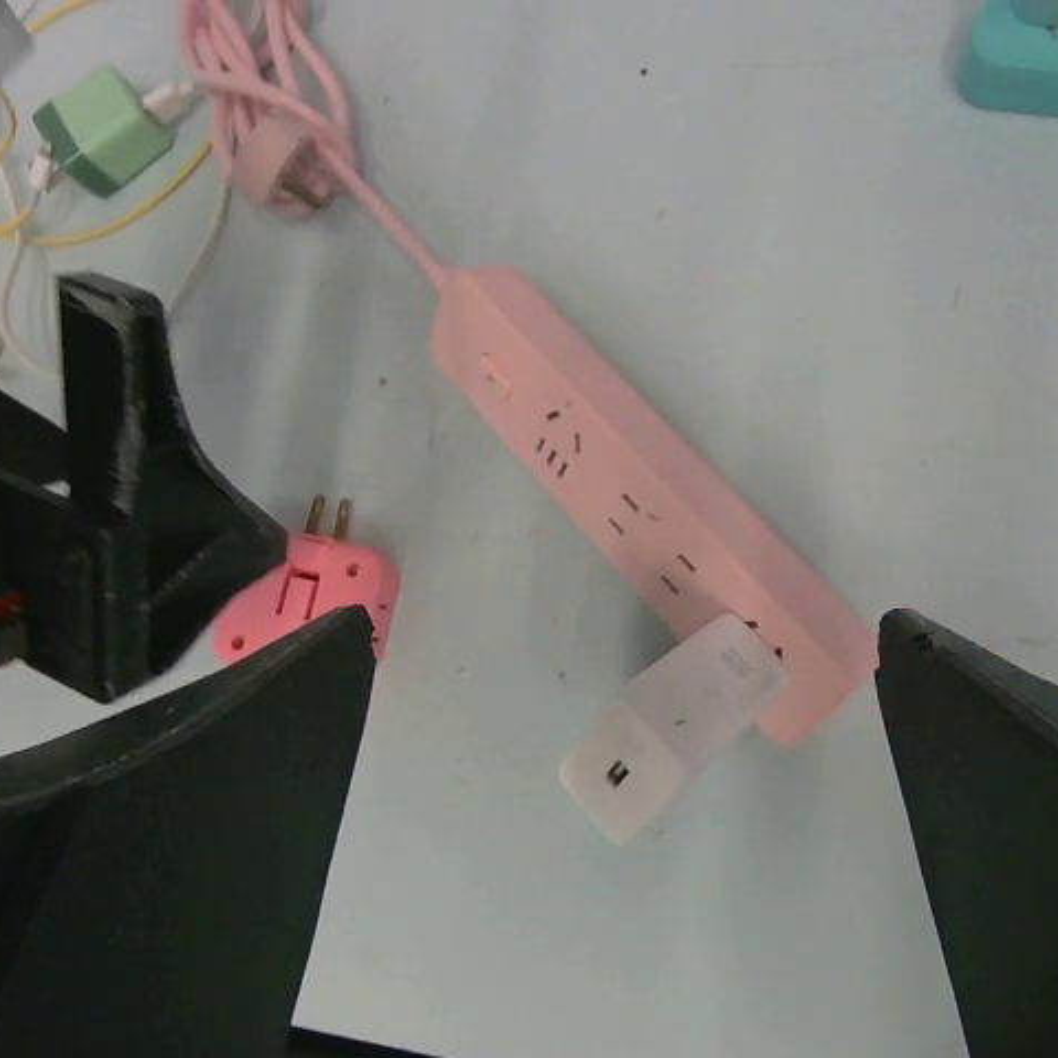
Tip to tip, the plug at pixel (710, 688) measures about 2.9 in.
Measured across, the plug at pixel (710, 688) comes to 1.2 in.
